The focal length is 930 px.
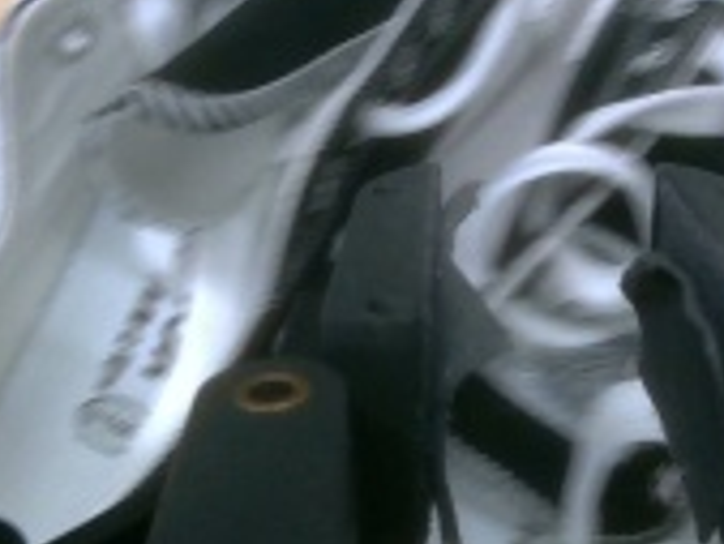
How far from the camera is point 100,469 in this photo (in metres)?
0.218

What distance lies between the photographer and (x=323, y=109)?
0.161 meters

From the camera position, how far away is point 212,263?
189 mm

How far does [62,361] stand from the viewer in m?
0.223

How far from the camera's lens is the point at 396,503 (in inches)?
3.02

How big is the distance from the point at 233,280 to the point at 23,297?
0.058 metres

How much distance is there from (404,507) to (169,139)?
0.314ft

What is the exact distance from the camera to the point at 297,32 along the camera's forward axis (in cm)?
16.4

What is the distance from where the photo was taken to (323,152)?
6.22 inches

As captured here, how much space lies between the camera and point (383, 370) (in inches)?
2.97

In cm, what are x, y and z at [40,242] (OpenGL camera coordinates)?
(-6.7, 0.7, -20.5)

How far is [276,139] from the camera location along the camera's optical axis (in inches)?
6.39

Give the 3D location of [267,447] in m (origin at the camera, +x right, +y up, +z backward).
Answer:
(-0.006, -0.012, -0.067)

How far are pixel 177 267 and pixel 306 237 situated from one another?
51 mm

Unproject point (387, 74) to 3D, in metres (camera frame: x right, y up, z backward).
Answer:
(0.005, 0.035, -0.165)
